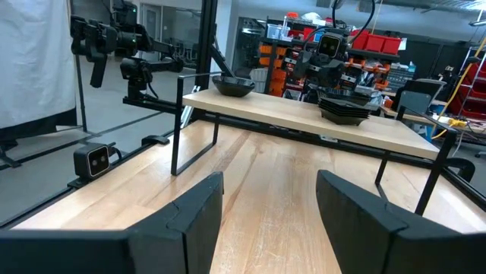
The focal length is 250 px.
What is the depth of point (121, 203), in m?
0.354
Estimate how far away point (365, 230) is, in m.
0.069
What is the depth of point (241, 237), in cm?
33.2
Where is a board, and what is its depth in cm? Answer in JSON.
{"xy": [304, 114], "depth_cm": 42.1}
